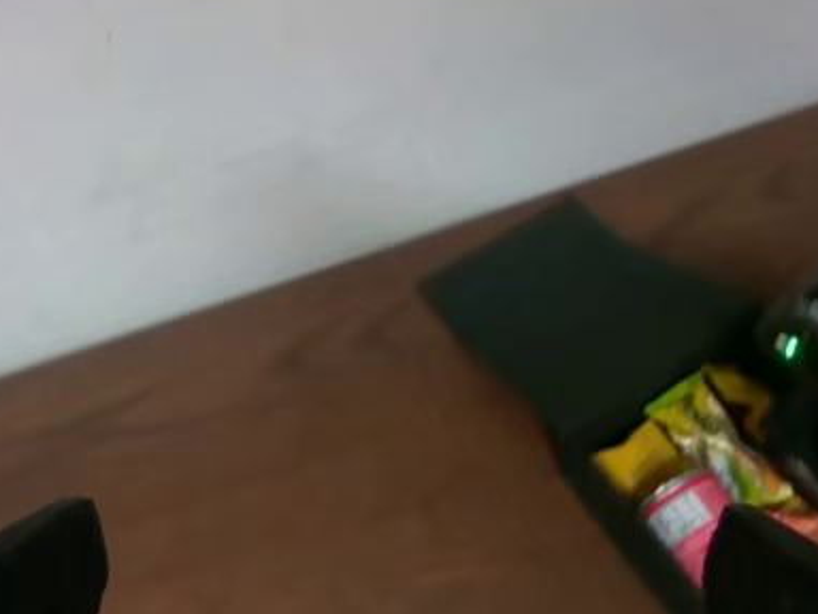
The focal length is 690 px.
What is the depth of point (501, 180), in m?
0.756
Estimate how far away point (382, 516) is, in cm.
58.4
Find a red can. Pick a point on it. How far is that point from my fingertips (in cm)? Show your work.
Where the fingertips would meet: pixel (391, 535), depth ≈ 9.5 cm
Red can: pixel (684, 506), depth ≈ 48.3 cm
Forward = object depth - fingertip depth = 48.3 - 9.5 = 38.8 cm
Right of the fingertips ≈ 20.2 cm
Down from the fingertips ≈ 11.7 cm
Distance = sqrt(forward^2 + right^2 + down^2) = sqrt(38.8^2 + 20.2^2 + 11.7^2) = 45.3 cm
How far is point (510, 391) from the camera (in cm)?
63.2
